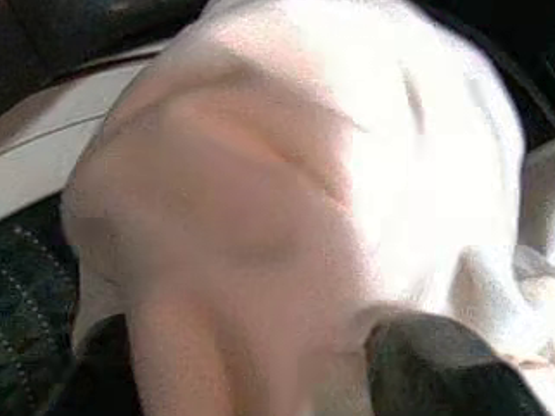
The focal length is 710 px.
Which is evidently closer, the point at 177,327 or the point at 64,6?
the point at 177,327

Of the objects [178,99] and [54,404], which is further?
[178,99]

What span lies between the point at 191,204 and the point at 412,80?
0.06 meters

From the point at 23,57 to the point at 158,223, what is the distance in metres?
0.25

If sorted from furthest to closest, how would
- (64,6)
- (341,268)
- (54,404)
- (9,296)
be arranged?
1. (9,296)
2. (64,6)
3. (341,268)
4. (54,404)

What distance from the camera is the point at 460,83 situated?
143mm

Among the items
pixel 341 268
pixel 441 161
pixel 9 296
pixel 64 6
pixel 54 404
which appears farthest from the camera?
pixel 9 296

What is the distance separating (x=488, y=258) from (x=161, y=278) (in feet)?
0.23

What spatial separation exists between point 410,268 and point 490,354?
0.03 meters

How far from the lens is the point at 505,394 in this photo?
72 mm

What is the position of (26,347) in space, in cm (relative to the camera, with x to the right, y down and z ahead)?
(-18.6, 10.4, 50.3)

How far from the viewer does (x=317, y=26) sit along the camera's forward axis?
12.0cm

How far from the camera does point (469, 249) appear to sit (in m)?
0.13

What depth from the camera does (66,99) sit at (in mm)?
358

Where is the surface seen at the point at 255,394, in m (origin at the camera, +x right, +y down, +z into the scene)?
(-0.003, 0.021, 0.079)

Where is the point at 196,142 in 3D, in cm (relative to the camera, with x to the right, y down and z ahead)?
(-1.1, -0.9, 9.9)

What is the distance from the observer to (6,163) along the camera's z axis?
0.38 m

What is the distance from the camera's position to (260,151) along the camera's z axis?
0.327ft

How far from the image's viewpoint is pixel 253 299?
0.09m

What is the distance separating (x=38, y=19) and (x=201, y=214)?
24.5cm

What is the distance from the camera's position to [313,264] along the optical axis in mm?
91

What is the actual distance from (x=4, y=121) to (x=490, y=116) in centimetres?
27.5

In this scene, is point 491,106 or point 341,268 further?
point 491,106
